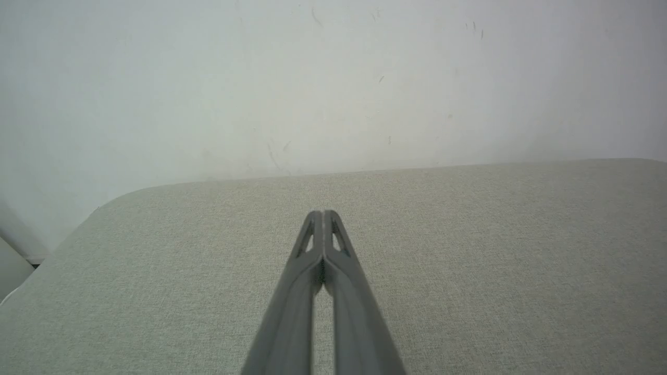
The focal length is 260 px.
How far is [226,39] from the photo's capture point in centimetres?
44.8

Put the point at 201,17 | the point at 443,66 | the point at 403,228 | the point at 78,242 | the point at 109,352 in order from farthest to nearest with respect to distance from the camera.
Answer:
the point at 443,66
the point at 201,17
the point at 78,242
the point at 403,228
the point at 109,352

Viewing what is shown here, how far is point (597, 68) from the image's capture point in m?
0.501

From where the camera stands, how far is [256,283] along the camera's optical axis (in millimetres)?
252

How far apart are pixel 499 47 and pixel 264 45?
44.0cm

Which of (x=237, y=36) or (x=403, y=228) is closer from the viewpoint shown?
(x=403, y=228)

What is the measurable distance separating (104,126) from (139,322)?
0.495 meters

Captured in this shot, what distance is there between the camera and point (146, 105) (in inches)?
20.01

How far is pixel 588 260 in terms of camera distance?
0.248 metres

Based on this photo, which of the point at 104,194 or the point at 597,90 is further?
the point at 104,194

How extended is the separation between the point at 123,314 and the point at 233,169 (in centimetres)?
39.6

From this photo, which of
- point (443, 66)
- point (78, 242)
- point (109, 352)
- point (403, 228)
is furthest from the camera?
point (443, 66)

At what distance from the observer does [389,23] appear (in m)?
0.446

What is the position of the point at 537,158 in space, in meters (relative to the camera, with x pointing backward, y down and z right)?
(-0.616, -0.057, 0.505)

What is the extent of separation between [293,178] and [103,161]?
0.481m

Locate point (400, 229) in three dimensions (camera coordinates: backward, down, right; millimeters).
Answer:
(-300, 57, 80)

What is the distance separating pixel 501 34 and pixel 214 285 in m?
0.609

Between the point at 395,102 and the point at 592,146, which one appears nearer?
the point at 395,102

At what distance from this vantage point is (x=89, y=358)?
0.205 meters

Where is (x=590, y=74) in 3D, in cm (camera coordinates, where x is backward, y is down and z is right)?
(-50.8, -22.5, 54.4)

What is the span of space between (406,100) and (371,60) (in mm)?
110

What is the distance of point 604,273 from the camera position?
0.235m

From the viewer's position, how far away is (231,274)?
10.37 inches
